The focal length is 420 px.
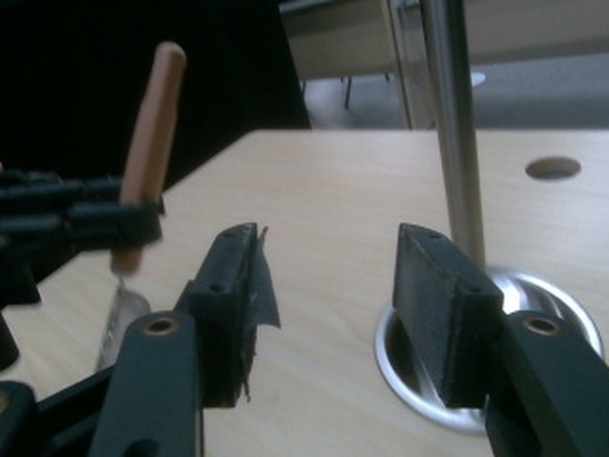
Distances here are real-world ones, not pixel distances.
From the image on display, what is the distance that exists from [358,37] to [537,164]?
167.8 centimetres

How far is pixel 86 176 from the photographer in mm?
1299

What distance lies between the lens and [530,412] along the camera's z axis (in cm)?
5.8

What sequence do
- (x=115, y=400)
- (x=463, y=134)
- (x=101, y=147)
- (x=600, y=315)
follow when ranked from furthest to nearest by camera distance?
(x=101, y=147)
(x=600, y=315)
(x=463, y=134)
(x=115, y=400)

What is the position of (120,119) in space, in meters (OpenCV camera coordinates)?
(-0.615, -0.366, 1.359)

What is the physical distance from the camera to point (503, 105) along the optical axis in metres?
2.170

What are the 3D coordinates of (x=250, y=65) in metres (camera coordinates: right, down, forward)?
(-0.199, -0.593, 1.499)

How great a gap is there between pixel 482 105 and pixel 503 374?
242.9 cm

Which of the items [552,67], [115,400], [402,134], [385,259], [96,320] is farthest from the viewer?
[552,67]

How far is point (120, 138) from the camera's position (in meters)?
1.367

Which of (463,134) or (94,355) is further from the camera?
(94,355)

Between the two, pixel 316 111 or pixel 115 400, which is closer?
pixel 115 400

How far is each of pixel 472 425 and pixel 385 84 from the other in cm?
286.1

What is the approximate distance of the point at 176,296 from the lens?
44.9 cm

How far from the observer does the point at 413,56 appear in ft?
6.076

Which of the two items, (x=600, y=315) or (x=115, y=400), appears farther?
(x=600, y=315)

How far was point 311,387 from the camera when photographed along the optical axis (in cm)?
30.9

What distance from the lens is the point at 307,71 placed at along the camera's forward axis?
2.173m

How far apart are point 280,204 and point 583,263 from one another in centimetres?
32.8

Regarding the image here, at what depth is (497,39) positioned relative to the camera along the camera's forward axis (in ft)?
5.129

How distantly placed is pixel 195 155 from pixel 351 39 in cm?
93.5

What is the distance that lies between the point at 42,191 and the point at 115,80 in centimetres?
129.5

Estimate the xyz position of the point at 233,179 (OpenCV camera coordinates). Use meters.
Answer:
(-0.111, -0.075, 0.637)
